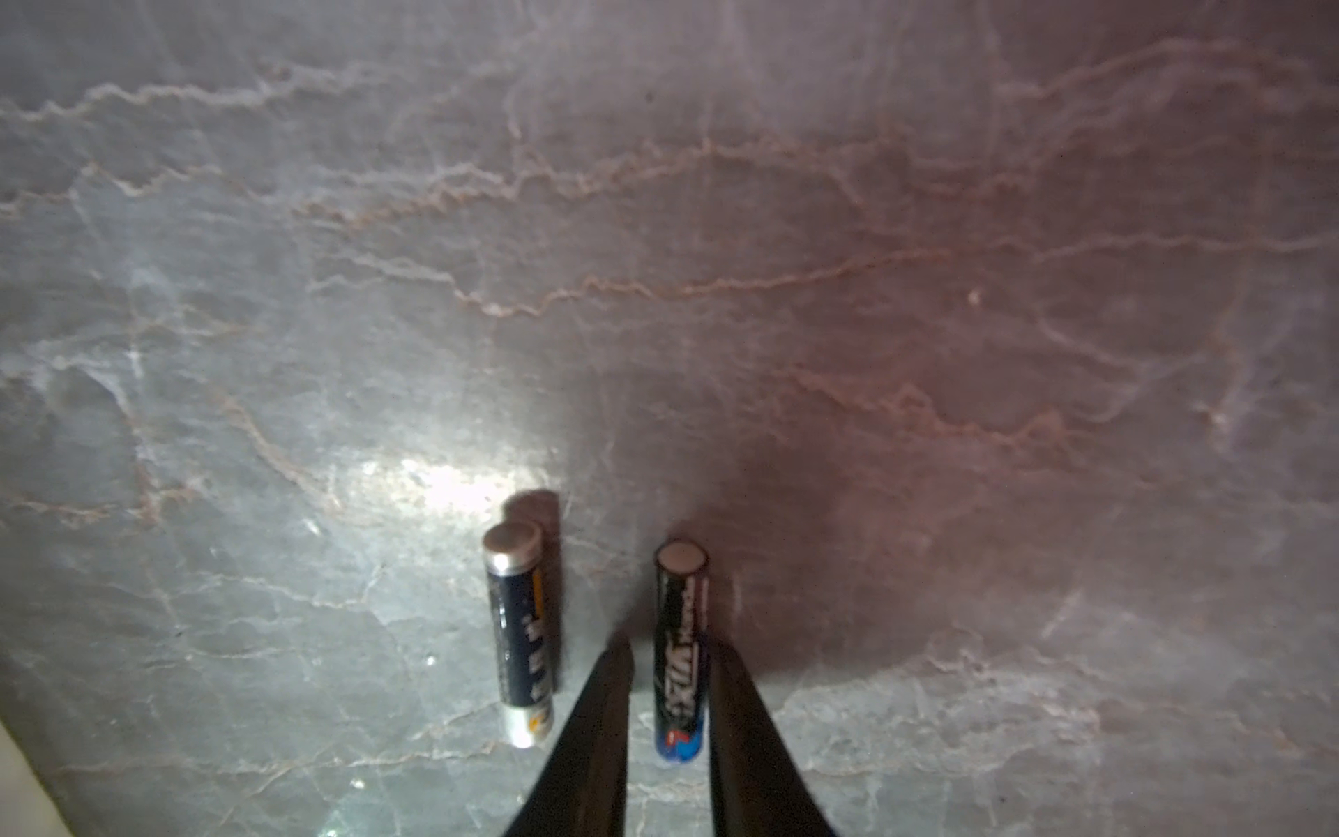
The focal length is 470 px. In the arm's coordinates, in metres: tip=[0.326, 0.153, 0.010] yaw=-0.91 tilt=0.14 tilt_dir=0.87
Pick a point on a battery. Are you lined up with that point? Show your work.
Battery: pixel (513, 542)
Spot straight below the gripper: (663, 677)
Error right in the picture: about -0.026 m
Error up in the picture: about 0.034 m
Picture right, in the arm's axes = (cos(yaw), sin(yaw)) = (cos(-0.91), sin(-0.91)) = (0.614, -0.790)
Picture up, in the arm's axes = (-sin(yaw), cos(yaw)) = (0.790, 0.614)
Move = error right * picture right + error up * picture up = -0.026 * (0.614, -0.790) + 0.034 * (0.790, 0.614) = (0.011, 0.041) m
Goal = tip + move = (0.326, 0.153) + (0.011, 0.041) = (0.337, 0.194) m
Length of the move = sqrt(0.011^2 + 0.041^2) = 0.042 m
Lined up (within 0.02 m)? 0.042 >= 0.02, so no
